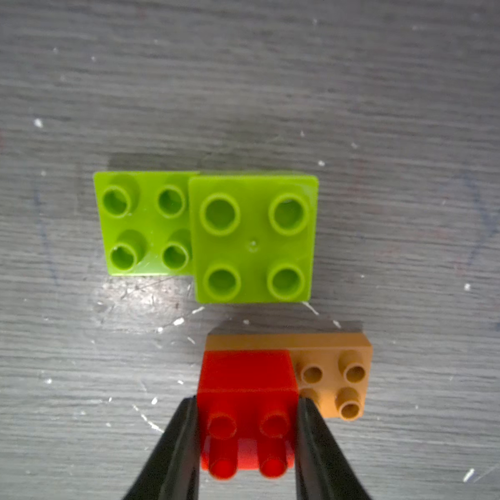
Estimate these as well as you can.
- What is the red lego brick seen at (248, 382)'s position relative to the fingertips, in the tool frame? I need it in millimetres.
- left by 3 mm / up by 17 mm / back by 3 mm
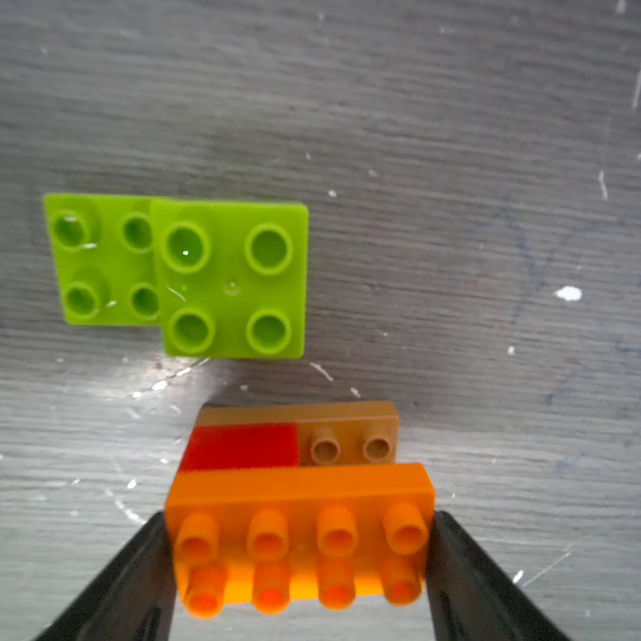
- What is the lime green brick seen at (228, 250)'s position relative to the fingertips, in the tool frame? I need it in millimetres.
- left by 17 mm / up by 68 mm / forward by 5 mm
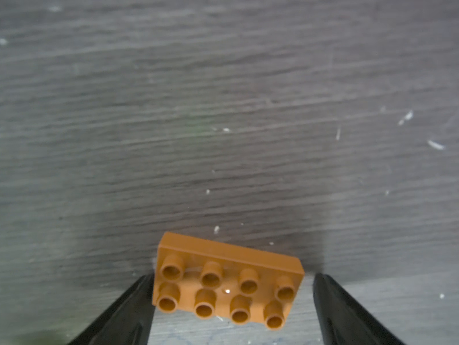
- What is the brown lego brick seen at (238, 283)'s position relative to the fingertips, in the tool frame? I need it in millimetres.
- left by 2 mm / up by 14 mm / back by 10 mm
